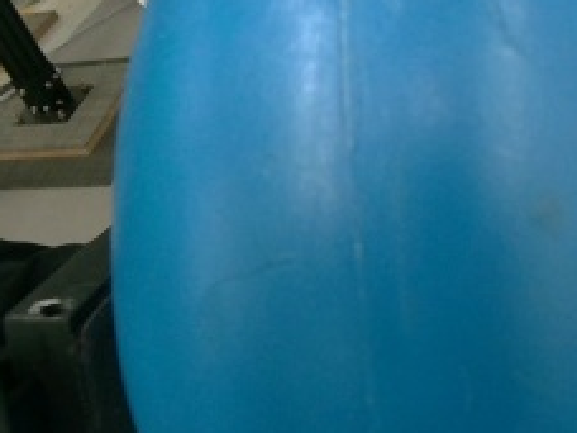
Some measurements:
1. Can you tell how far pixel <44, 251> is from the camera?
1) 0.465 meters
2) 0.865 meters
3) 0.134 meters
4) 0.250 meters
1
2. Can you tell how far the blue bottle at <388, 224> is from the camera?
1) 0.045 meters
2) 0.094 meters
1
3. Can you tell how far pixel <54, 226> is from the camera?
1) 0.834 meters
2) 1.380 meters
2
4. Can you tell how far pixel <54, 46> is from the camera?
1) 2.054 meters
2) 0.989 meters
3) 0.229 meters
4) 0.476 meters
1
5. Can you tell how far pixel <406, 315> is from the camera?
1) 0.046 meters
2) 0.080 meters
3) 0.140 meters
1
6. Can you tell how far pixel <310, 279> is from the camera?
1) 0.025 meters
2) 0.091 meters
3) 0.047 meters
3
